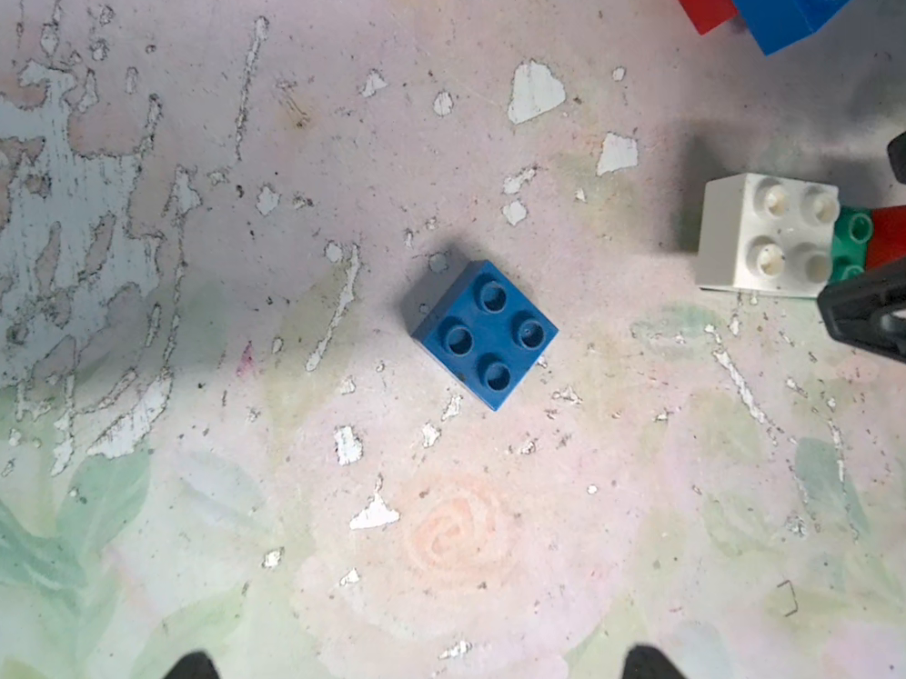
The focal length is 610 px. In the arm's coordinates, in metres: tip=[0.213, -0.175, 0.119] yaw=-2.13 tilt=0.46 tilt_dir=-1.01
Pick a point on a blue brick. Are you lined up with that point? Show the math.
Blue brick: pixel (483, 332)
Going straight down, the gripper lands at: (351, 456)
Offset right in the image ≈ 0.039 m
Offset up in the image ≈ 0.038 m
Image right, in the arm's axes = (cos(yaw), sin(yaw)) = (cos(-2.13), sin(-2.13)) = (-0.531, -0.848)
Image up, in the arm's axes = (-sin(yaw), cos(yaw)) = (0.848, -0.531)
Move = offset right × image right + offset up × image up = 0.039 × (-0.531, -0.848) + 0.038 × (0.848, -0.531) = (0.012, -0.053) m
Goal = tip + move = (0.213, -0.175) + (0.012, -0.053) = (0.225, -0.228) m
Distance to move = √(0.012² + (-0.053)²) = 0.054 m
Lined up (within 0.02 m)? 0.054 ≥ 0.02, so no
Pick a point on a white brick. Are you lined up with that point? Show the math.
White brick: pixel (767, 235)
Going straight down, the gripper lands at: (351, 456)
Offset right in the image ≈ 0.123 m
Offset up in the image ≈ 0.065 m
Image right, in the arm's axes = (cos(yaw), sin(yaw)) = (cos(-2.13), sin(-2.13)) = (-0.531, -0.848)
Image up, in the arm's axes = (-sin(yaw), cos(yaw)) = (0.848, -0.531)
Move = offset right × image right + offset up × image up = 0.123 × (-0.531, -0.848) + 0.065 × (0.848, -0.531) = (-0.010, -0.139) m
Goal = tip + move = (0.213, -0.175) + (-0.010, -0.139) = (0.203, -0.314) m
Distance to move = √((-0.010)² + (-0.139)²) = 0.139 m
Lined up (within 0.02 m)? 0.139 ≥ 0.02, so no
